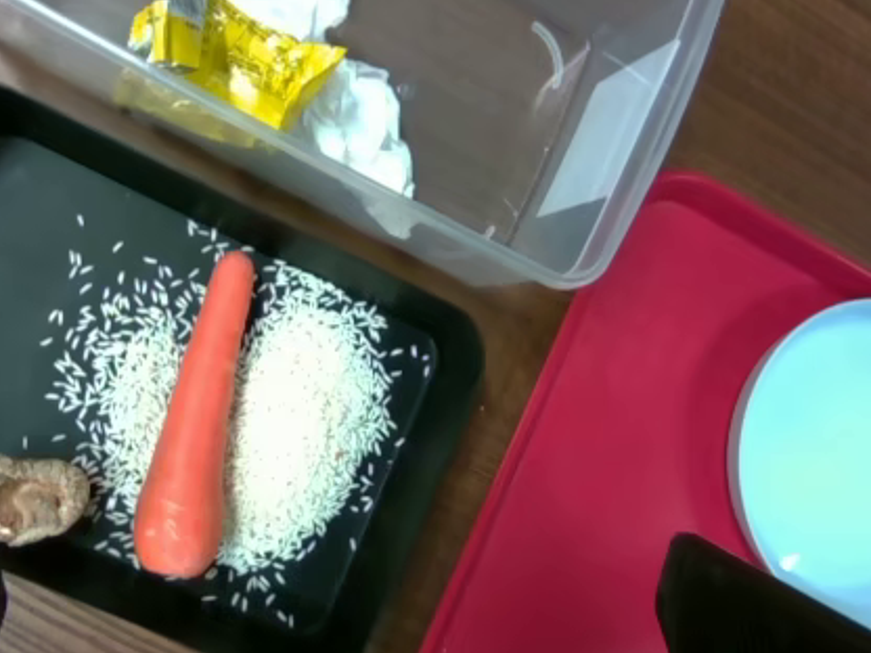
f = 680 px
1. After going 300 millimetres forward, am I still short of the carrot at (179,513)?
no
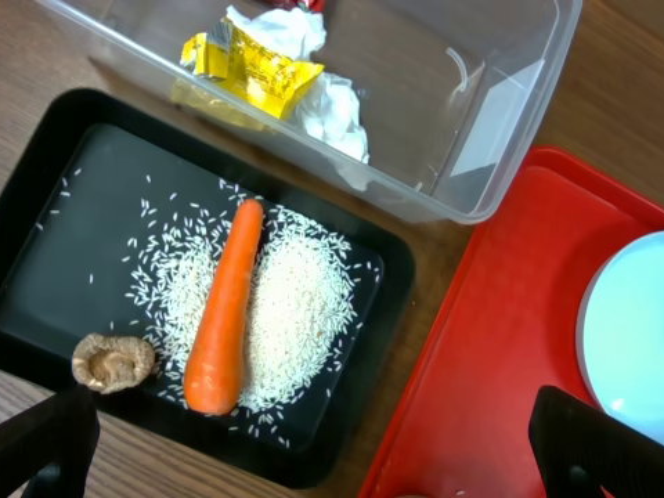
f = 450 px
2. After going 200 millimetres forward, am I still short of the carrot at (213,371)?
no
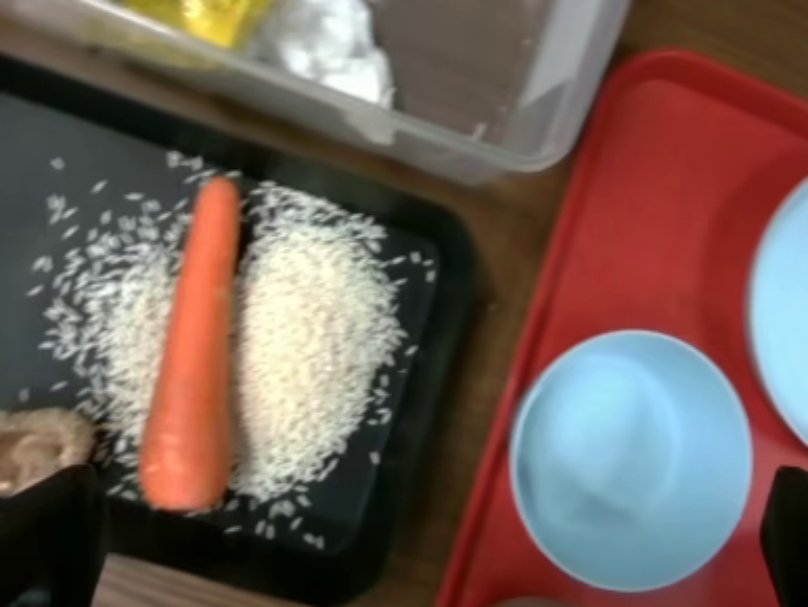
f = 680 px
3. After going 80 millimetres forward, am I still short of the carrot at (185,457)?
yes
